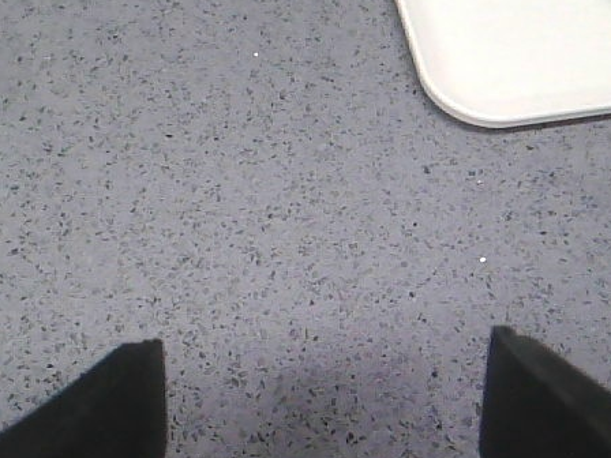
Point (85, 25) is it farther from camera than point (171, 224)? yes
If you stretched a string from point (85, 25) straight to point (131, 47), how long would it be, in centimetres? Digits only. 2.6
depth from camera for point (484, 94)
Measure in centimetres. Digits only. 31.1
What's the depth of point (131, 47) in this frame, in centimetres? Digits only. 31.7
Say the depth of point (26, 135). Measure in centimetres. Digits only. 29.4
Find the real distance, not the image one, between point (26, 135) and point (171, 224). Measure in centimetres. Digits only. 7.7
Looking at this photo, what's the depth of point (14, 177), in centimetres? Digits only. 28.5
What is the depth value of point (205, 327), in centimetres? Digits only. 25.9
